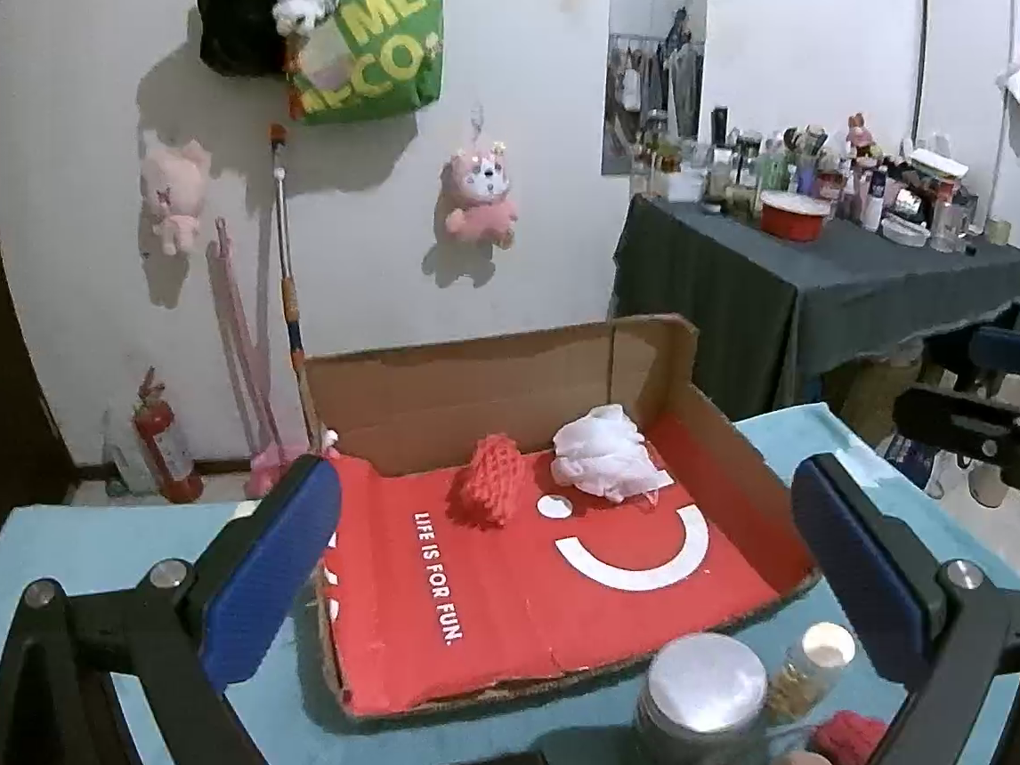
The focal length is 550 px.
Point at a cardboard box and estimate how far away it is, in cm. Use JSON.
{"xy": [680, 389], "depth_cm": 53.3}
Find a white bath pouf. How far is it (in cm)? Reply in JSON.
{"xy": [604, 462], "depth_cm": 45.1}
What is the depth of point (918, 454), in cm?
127.9
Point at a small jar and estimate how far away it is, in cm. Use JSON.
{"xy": [809, 660], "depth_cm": 24.4}
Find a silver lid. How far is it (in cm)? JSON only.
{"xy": [702, 687], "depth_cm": 19.5}
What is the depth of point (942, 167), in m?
1.47
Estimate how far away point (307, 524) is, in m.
0.09
